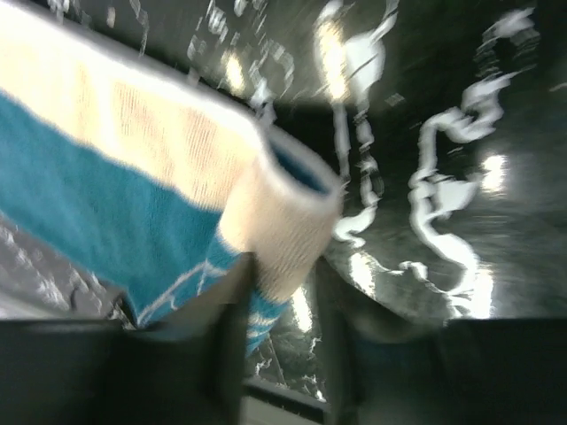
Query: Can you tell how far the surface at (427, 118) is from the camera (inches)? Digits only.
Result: 4.9
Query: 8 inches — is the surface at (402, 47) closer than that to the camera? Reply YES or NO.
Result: YES
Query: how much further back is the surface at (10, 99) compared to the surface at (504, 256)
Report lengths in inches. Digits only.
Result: 2.1
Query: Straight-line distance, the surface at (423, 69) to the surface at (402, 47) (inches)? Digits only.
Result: 0.4
